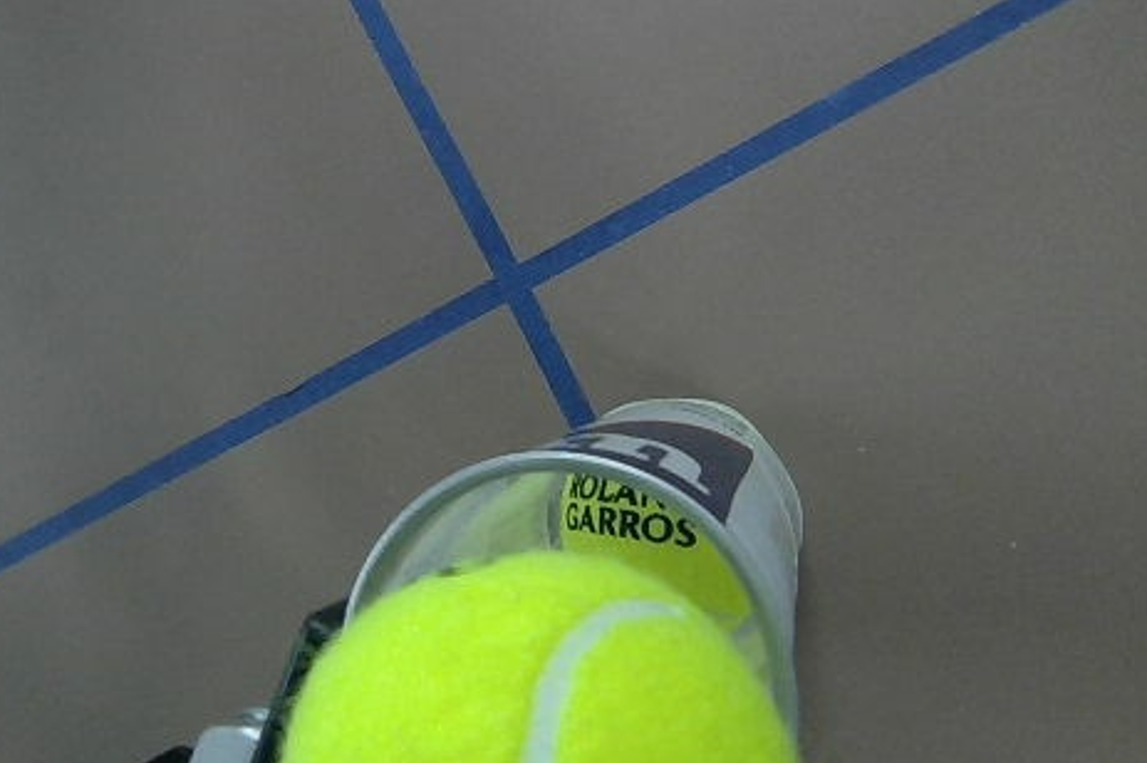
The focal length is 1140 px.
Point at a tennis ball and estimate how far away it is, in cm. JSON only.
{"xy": [536, 709], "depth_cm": 12.4}
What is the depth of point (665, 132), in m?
0.40
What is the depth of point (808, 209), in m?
0.38
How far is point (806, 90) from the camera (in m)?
0.38
